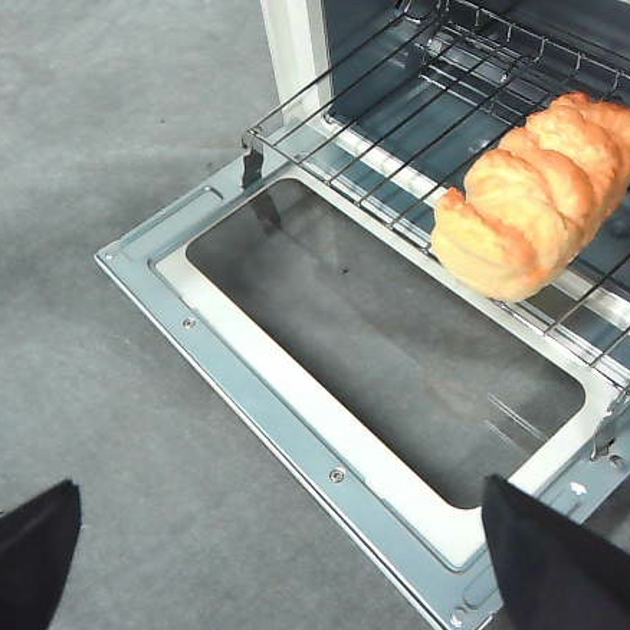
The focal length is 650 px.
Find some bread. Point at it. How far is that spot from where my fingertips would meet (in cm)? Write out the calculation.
Where the fingertips would meet: at (285, 498), depth ≈ 12.3 cm
Bread: at (542, 193), depth ≈ 26.3 cm
Ahead = object depth - fingertip depth = 26.3 - 12.3 = 14.0 cm
Right of the fingertips ≈ 10.5 cm
Down from the fingertips ≈ -9.0 cm
Distance = √(ahead² + right² + down²) = √(14.0² + 10.5² + (-9.0)²) = 19.7 cm
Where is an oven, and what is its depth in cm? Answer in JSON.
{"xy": [399, 387], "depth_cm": 35.9}
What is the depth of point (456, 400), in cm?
34.9
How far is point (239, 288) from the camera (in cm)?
41.3
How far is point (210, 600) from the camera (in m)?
0.314
